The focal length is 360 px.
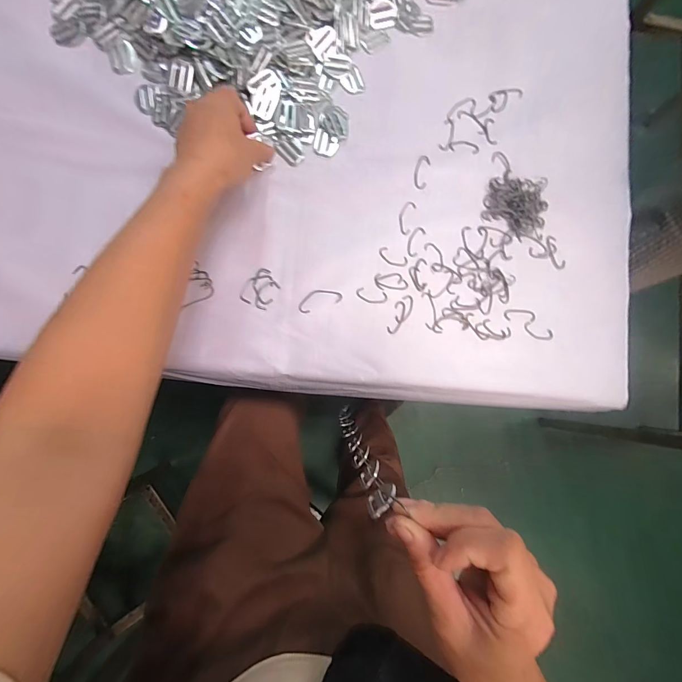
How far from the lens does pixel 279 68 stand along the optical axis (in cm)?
39.5

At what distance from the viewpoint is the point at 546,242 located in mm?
401

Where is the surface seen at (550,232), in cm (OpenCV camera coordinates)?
(24.0, -12.4, 40.4)

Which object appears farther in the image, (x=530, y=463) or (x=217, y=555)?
(x=530, y=463)

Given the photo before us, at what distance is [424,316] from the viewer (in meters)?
0.38

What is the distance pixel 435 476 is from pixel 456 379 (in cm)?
87.7

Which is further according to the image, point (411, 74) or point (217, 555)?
point (411, 74)

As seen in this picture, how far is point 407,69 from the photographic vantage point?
42.0 centimetres

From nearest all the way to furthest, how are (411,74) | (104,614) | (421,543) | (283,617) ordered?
(421,543)
(283,617)
(411,74)
(104,614)

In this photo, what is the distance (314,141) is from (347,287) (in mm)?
168

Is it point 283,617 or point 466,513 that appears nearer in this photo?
point 466,513

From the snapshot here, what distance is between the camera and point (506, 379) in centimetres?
38.2

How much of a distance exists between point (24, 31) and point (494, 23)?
20.23 inches

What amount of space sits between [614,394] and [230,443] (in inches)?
18.21

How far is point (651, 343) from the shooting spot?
3.540 feet

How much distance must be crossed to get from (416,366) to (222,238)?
0.24 m

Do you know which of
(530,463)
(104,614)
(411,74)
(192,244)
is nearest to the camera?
(192,244)

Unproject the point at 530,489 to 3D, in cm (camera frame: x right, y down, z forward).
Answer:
(66.1, 52.0, 119.5)

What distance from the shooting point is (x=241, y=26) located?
374mm

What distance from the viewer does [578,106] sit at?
1.398 ft

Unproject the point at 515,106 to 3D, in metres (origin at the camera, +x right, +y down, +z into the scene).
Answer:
(0.205, -0.275, 0.423)

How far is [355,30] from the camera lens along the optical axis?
0.41 m

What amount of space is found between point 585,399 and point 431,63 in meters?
0.42
